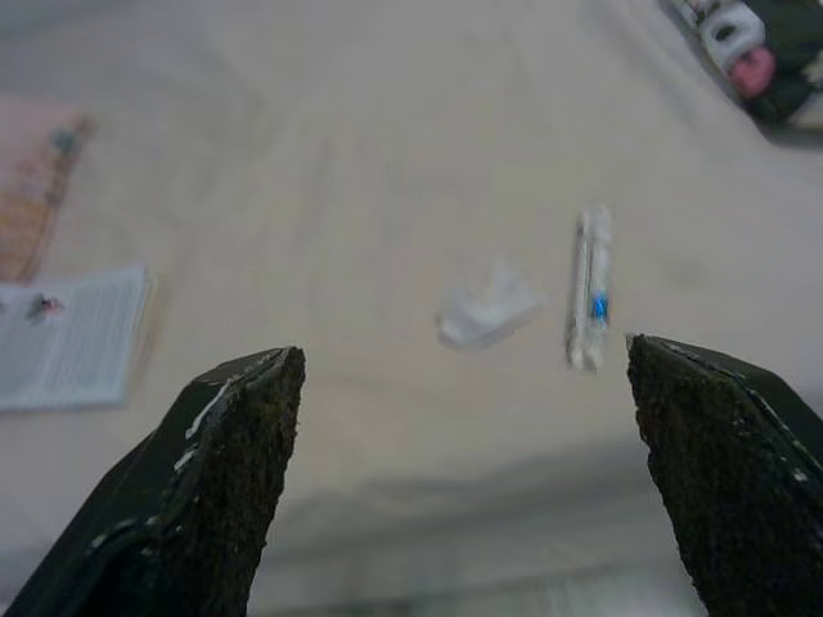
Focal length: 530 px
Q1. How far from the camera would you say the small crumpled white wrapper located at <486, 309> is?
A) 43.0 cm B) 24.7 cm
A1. A

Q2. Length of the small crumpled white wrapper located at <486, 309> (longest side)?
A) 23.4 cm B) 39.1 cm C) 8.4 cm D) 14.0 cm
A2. C

